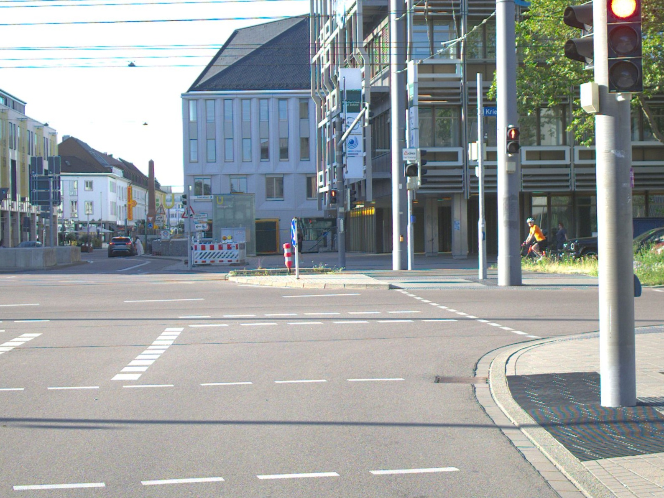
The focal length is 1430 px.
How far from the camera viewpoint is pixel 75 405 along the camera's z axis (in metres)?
11.8

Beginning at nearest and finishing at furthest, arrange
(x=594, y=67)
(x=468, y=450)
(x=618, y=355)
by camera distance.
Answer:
(x=468, y=450)
(x=618, y=355)
(x=594, y=67)

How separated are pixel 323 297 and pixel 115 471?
58.8 ft

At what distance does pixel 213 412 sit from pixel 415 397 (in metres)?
1.92

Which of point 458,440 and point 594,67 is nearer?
point 458,440

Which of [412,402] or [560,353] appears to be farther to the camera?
[560,353]

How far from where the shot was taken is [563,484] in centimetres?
833

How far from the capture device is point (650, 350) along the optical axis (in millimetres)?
16252

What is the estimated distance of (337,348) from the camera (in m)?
17.0

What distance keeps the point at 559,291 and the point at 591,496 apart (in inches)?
774

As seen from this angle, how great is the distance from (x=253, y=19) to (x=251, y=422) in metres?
27.2

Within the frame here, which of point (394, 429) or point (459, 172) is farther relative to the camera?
point (459, 172)

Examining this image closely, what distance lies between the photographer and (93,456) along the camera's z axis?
30.4 ft

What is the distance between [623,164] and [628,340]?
168ft

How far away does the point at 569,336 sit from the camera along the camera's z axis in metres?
19.0

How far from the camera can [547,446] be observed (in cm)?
973

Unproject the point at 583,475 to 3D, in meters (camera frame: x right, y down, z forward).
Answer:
(1.51, 1.35, 8.59)

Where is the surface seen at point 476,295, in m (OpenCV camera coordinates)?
(2.68, 0.86, 26.51)

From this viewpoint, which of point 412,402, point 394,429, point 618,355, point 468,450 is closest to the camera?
point 468,450

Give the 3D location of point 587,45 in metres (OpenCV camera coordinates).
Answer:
(10.71, -8.47, 60.08)

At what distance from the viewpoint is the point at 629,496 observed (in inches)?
314

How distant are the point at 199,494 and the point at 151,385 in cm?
539

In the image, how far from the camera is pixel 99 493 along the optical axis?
318 inches
